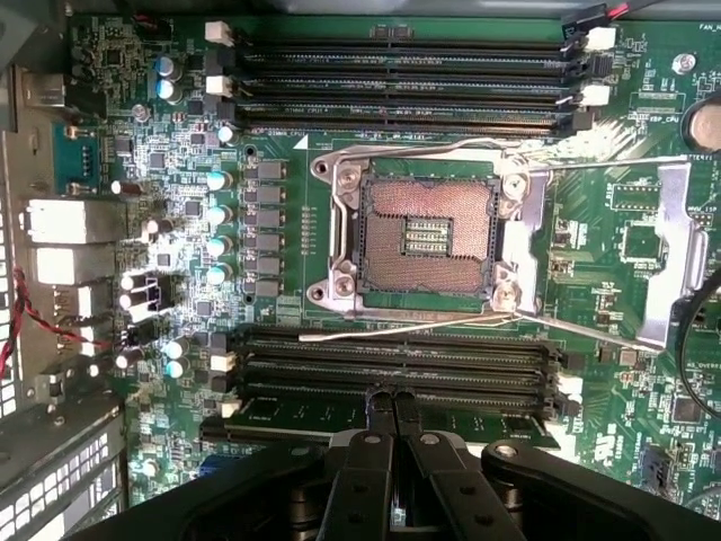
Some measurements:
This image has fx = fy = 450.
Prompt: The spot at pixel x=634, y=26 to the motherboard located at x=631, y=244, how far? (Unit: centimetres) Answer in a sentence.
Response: I get 8.8cm.

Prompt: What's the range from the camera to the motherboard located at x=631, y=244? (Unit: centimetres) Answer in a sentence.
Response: It's 18.8cm away.

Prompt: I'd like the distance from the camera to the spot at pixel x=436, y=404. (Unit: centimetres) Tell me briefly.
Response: 20.2cm, roughly.

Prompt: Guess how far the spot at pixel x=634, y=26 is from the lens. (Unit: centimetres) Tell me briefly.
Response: Roughly 17.6cm from the viewpoint.

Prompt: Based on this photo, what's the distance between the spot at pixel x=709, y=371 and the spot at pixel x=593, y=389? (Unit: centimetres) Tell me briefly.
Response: About 5.0cm.

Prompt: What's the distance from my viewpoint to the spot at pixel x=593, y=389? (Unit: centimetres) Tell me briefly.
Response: Estimated at 19.9cm.

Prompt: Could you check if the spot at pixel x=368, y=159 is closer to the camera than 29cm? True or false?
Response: True.

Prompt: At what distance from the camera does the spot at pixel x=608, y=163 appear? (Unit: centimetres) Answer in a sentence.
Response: It's roughly 18.4cm from the lens.

